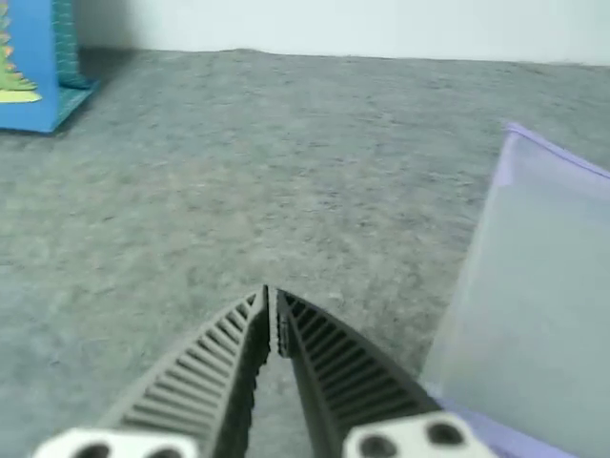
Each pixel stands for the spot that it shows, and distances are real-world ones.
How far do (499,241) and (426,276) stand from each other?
0.194 feet

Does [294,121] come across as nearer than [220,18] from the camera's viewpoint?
Yes

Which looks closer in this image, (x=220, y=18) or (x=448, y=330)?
(x=448, y=330)

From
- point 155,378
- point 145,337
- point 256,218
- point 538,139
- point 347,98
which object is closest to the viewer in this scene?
point 155,378

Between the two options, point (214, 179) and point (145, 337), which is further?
point (214, 179)

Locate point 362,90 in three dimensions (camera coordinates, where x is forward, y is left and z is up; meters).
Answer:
(0.391, -0.054, 0.125)

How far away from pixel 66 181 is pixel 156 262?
10.8 centimetres

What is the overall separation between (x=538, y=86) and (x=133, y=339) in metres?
0.395

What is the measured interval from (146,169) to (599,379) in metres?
0.313

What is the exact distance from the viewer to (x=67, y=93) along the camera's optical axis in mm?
351

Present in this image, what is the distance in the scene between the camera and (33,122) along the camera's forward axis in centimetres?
33.4

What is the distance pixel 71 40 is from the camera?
1.122 feet

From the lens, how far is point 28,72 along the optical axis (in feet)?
1.073

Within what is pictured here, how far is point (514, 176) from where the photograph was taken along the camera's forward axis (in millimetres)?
320

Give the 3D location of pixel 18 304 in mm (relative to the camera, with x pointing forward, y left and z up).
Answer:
(249, 164, -44)

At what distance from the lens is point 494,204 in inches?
11.86

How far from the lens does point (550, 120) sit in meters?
0.362

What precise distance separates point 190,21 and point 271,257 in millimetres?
273

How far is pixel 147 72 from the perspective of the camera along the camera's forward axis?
40.5 centimetres

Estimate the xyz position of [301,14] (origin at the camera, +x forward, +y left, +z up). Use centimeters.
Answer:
(40.4, 0.1, 20.0)

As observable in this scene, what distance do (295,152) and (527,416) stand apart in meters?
0.227

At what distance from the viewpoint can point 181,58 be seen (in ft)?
1.384

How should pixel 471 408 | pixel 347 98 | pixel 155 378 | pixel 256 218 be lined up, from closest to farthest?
pixel 155 378, pixel 471 408, pixel 256 218, pixel 347 98
